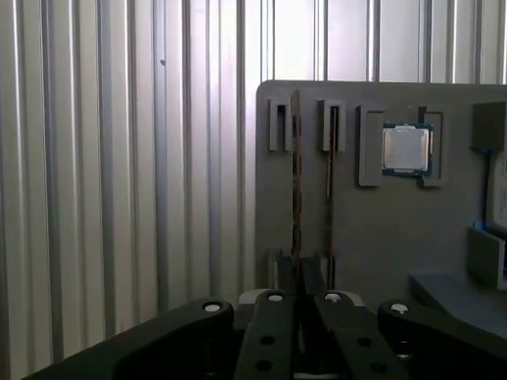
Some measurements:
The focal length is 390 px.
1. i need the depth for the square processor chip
27.3 cm
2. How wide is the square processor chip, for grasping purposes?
3.3 cm
